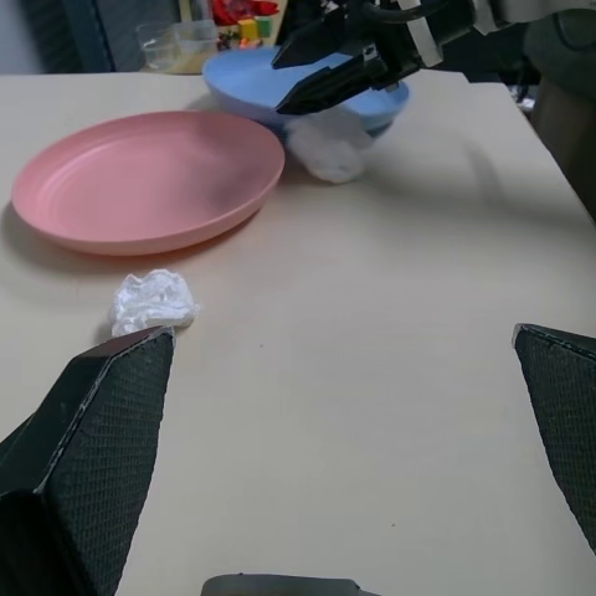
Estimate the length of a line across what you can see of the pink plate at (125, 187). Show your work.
True size ~ 19.0 cm
Endpoints: (14, 206), (284, 161)
Size in pixels = sqrt((284 - 14)**2 + (206 - 161)**2) = 274 px
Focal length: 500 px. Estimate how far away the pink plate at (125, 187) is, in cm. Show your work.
Distance = focal length * true size / size in pixels = 500 * 19.0 / 274 = 34.7 cm
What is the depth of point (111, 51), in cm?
101.5
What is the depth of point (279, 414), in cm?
22.8
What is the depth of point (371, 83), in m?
0.345
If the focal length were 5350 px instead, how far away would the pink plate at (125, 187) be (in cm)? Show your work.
Distance = focal length * true size / size in pixels = 5350 * 19.0 / 274 = 371.0 cm
